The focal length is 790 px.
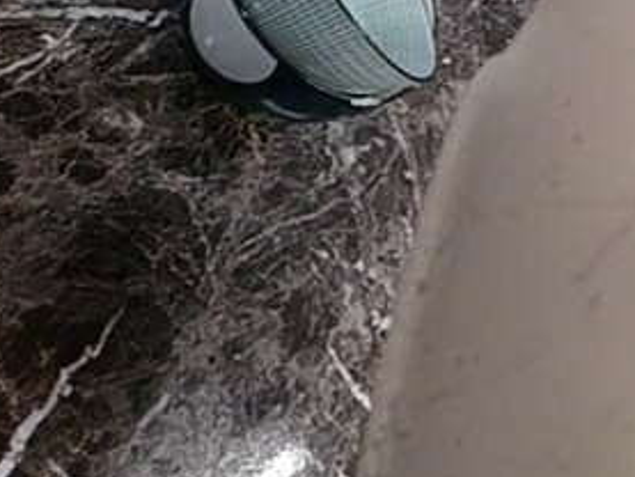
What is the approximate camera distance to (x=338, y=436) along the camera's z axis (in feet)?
1.086

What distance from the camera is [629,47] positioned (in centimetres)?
6.8

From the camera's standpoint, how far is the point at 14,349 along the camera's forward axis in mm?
254

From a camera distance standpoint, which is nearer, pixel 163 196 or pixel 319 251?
pixel 163 196

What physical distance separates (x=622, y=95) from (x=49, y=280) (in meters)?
0.236

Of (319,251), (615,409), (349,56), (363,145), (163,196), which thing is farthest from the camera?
(363,145)

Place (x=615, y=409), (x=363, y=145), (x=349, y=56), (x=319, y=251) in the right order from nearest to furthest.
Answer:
(x=615, y=409) < (x=349, y=56) < (x=319, y=251) < (x=363, y=145)

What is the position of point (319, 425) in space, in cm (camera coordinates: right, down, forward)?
(0.0, 7.9, 32.6)

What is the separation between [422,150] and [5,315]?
0.230 meters

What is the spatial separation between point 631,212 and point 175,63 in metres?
0.279

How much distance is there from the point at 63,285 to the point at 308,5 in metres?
0.129

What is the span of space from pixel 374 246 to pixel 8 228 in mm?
172

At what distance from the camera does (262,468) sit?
0.999 ft

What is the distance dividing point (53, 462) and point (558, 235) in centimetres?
23.2

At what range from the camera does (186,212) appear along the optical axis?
30.8cm

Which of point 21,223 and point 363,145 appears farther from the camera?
point 363,145

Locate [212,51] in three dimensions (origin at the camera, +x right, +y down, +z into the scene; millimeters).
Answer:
(-40, -69, 286)

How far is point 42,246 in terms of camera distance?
0.268m

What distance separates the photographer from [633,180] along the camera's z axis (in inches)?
2.42

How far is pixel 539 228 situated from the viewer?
0.218 feet

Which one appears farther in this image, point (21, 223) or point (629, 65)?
point (21, 223)

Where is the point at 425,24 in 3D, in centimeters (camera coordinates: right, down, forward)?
(4.5, -9.1, 32.4)

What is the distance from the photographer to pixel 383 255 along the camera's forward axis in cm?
37.0
